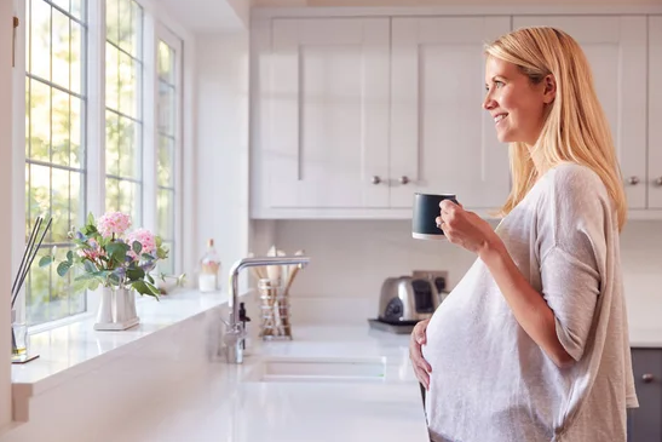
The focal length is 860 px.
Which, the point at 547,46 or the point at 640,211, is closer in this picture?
the point at 547,46

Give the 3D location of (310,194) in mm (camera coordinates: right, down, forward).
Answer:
(-81, -105, 3398)

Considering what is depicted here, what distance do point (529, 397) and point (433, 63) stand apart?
202 centimetres

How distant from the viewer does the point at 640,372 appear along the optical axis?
3086 millimetres

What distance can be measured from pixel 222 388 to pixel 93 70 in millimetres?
973

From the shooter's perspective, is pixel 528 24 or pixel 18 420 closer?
pixel 18 420

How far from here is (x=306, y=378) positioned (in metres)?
2.77

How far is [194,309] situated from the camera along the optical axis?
2.62 metres

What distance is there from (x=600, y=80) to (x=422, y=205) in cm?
187

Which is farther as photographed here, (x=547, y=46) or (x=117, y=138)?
(x=117, y=138)

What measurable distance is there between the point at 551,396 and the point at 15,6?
4.59 ft

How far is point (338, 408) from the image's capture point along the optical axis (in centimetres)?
200

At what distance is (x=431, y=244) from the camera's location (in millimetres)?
3786

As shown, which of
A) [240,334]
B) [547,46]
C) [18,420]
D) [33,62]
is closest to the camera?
[18,420]

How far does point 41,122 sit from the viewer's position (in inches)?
83.6

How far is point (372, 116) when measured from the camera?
3.39 meters

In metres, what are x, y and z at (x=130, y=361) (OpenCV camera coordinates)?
(-0.44, 0.31, 1.90)

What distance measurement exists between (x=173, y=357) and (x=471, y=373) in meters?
0.88

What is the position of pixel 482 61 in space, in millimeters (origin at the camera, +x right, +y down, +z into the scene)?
(592, -625, 3371)

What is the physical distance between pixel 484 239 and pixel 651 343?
1.81m

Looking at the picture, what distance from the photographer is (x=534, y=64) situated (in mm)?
1665

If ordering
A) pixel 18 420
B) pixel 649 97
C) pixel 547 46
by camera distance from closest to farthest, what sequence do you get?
pixel 18 420 < pixel 547 46 < pixel 649 97

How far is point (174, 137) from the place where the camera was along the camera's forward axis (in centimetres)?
335
